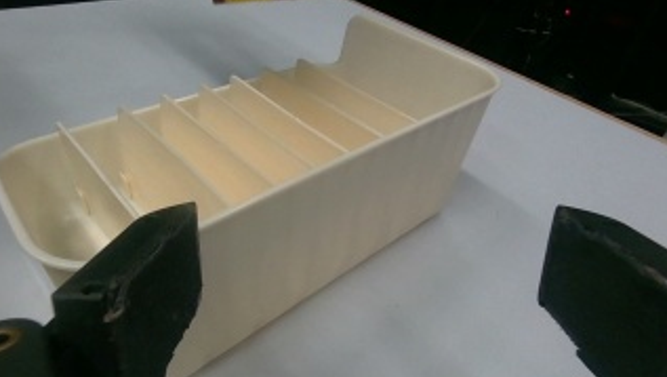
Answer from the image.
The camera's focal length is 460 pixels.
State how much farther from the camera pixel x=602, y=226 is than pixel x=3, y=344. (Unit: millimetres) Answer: 23
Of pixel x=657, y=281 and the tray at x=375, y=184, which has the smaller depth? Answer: pixel x=657, y=281
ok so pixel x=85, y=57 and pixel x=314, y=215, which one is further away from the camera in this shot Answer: pixel x=85, y=57
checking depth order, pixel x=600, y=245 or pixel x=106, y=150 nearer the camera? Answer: pixel x=600, y=245
